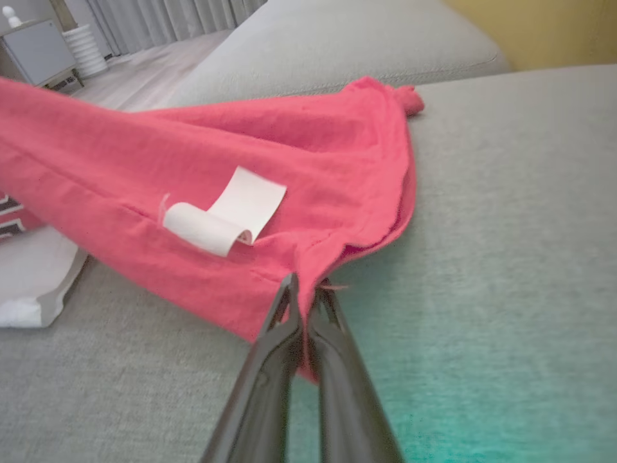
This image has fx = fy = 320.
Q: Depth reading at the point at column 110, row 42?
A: 330.1 centimetres
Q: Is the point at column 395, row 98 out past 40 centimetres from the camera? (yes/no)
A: no
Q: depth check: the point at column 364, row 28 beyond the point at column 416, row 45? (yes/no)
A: yes
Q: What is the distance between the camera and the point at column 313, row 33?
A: 56.8 centimetres
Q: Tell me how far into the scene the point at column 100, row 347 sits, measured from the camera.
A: 12.6 centimetres
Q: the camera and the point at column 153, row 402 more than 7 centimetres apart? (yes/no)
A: yes
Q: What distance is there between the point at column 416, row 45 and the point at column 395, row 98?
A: 31.4 centimetres
